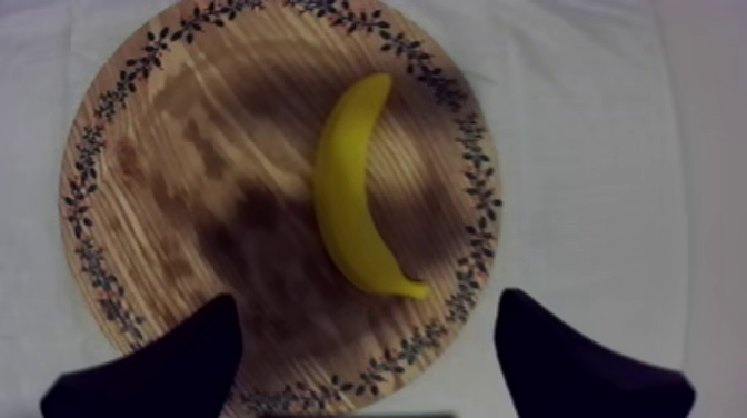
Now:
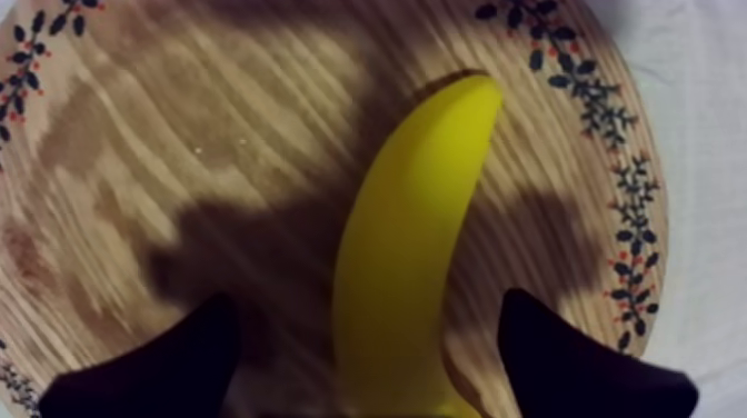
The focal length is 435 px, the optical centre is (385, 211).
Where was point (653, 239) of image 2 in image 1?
[487, 159]
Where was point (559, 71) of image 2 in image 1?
[422, 74]
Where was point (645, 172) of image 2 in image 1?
[475, 122]
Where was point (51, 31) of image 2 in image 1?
[172, 38]
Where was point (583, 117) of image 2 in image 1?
[434, 95]
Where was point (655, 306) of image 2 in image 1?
[498, 201]
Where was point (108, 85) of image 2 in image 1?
[202, 70]
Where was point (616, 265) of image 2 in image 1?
[465, 173]
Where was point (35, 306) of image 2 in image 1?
[125, 194]
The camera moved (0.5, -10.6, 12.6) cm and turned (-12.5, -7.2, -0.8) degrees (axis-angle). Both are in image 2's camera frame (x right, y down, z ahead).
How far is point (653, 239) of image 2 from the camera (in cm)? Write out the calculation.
In image 1: (487, 159)
Lens distortion: too large to triangulate
Estimated depth ~ 14.1 cm
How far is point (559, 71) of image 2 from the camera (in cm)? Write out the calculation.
In image 1: (422, 74)
Lens distortion: too large to triangulate
Estimated depth ~ 12.6 cm
